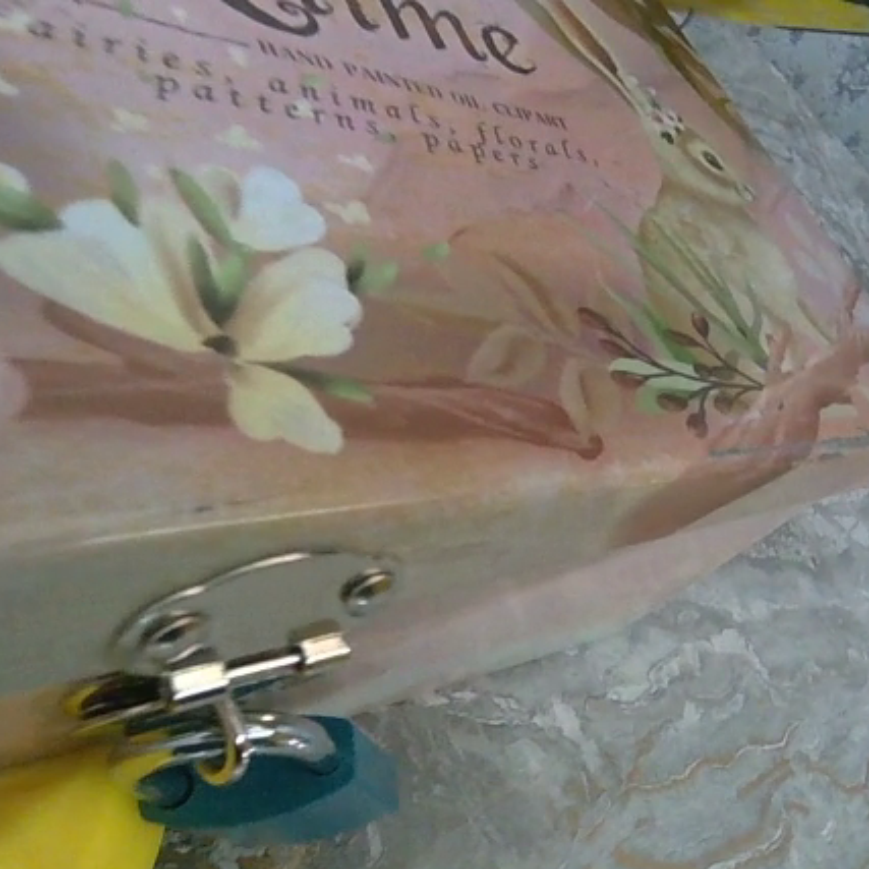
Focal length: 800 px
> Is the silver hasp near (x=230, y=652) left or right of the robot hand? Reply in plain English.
The lateral correction needed for the silver hasp near (x=230, y=652) is to the left.
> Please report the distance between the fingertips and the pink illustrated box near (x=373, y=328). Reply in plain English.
Straight-line range from the fingertips to the pink illustrated box near (x=373, y=328): 56 millimeters.
